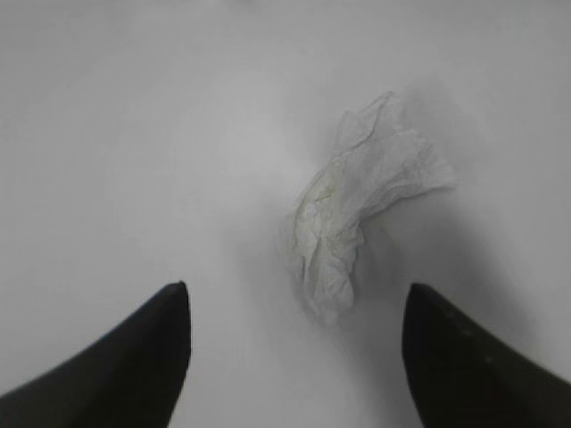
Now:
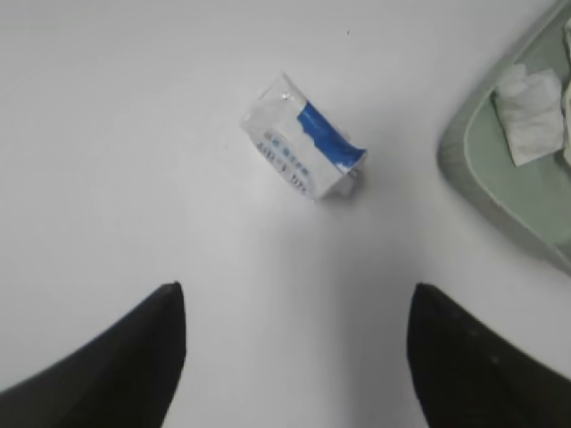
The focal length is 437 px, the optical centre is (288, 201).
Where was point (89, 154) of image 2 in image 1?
out of view
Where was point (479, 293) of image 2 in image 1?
[475, 34]
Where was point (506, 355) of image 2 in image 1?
on the gripper
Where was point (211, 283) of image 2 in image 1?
[134, 137]
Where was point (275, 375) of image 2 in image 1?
[248, 226]
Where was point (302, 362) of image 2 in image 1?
[276, 199]
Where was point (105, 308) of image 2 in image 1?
[22, 210]
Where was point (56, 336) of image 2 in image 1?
out of view
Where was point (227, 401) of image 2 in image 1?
[200, 276]
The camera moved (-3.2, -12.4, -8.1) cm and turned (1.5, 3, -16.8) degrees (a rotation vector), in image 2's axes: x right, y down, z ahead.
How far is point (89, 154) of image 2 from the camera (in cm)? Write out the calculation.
Match in image 1: out of view, so can't triangulate
Estimated depth ≈ 35.0 cm
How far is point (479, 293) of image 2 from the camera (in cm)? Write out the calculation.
Match in image 1: (475, 34)
Lens distortion: small
Without the rotation = (475, 34) rotated by (-1.5, -3, 16.8) degrees = (484, 106)
Parallax in y = 106 - 293 = -187 px
Pixels from centre = 106 - 201 = -95 px
Depth = (focal length · move down - pixels from centre · move ahead) / parallax = (437 · (-12.4) - (-95) · (-8.1)) / (-187) = (-5418.8 - 769.5) / (-187) = -6188.3 / (-187) = 33.1 cm
